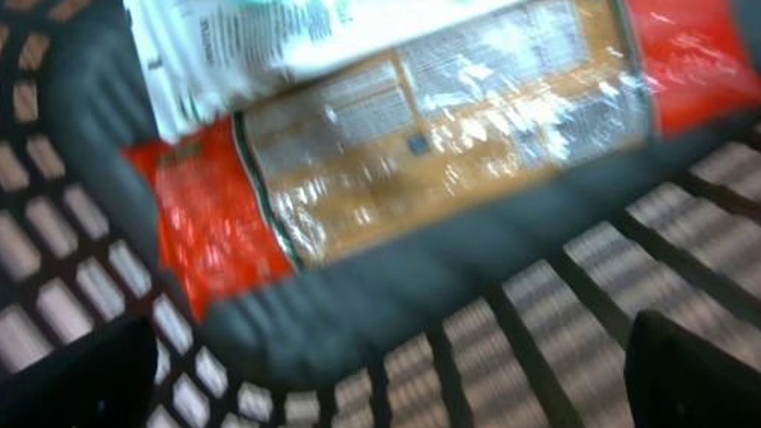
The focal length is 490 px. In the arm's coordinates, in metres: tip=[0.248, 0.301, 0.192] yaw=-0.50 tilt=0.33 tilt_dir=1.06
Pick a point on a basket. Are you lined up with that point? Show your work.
Basket: pixel (719, 239)
Where the gripper would land: (379, 198)
Offset right in the image: about 0.137 m
Offset up in the image: about -0.007 m
Image right, in the arm's axes = (cos(yaw), sin(yaw)) = (cos(-0.50), sin(-0.50)) = (0.878, -0.479)
Image up, in the arm's axes = (-sin(yaw), cos(yaw)) = (0.479, 0.878)
Move = offset right * image right + offset up * image up = 0.137 * (0.878, -0.479) + (-0.007) * (0.479, 0.878) = (0.117, -0.072) m
Goal = tip + move = (0.248, 0.301) + (0.117, -0.072) = (0.365, 0.229) m
Length of the move = sqrt(0.117^2 + (-0.072)^2) = 0.137 m
Lined up (within 0.02 m)? 0.137 >= 0.02, so no
